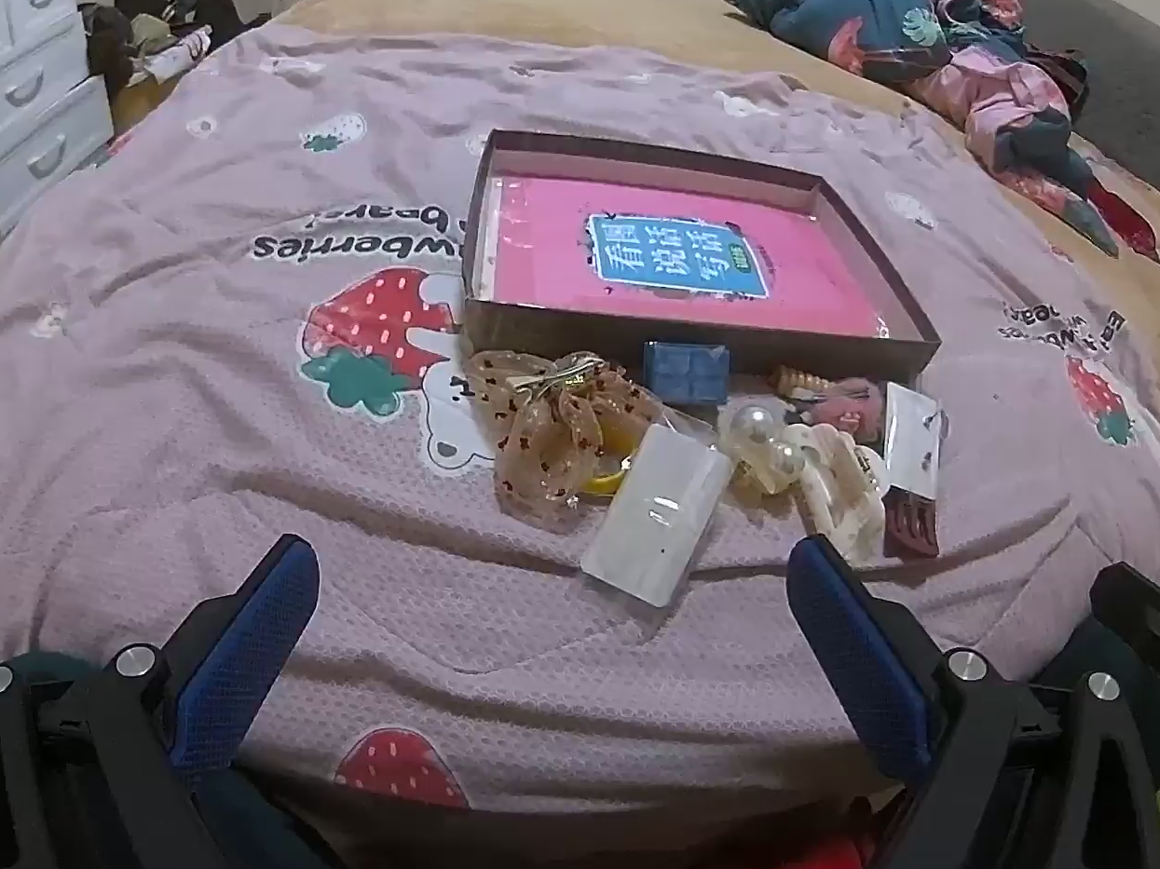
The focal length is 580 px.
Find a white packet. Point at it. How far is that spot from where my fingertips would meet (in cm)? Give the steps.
Where the fingertips would meet: pixel (547, 535), depth ≈ 13.1 cm
White packet: pixel (658, 520), depth ≈ 22.8 cm
Forward = object depth - fingertip depth = 22.8 - 13.1 = 9.7 cm
Right of the fingertips ≈ 4.5 cm
Down from the fingertips ≈ 2.0 cm
Total distance = sqrt(forward^2 + right^2 + down^2) = sqrt(9.7^2 + 4.5^2 + 2.0^2) = 10.9 cm
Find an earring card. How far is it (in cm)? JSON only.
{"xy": [914, 436], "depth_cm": 27.3}
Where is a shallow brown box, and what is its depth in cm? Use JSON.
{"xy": [700, 338], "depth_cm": 29.7}
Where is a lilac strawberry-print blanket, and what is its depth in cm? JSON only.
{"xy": [178, 445], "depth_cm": 24.3}
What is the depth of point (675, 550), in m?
0.222
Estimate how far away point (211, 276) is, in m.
0.330
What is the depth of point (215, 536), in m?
0.217
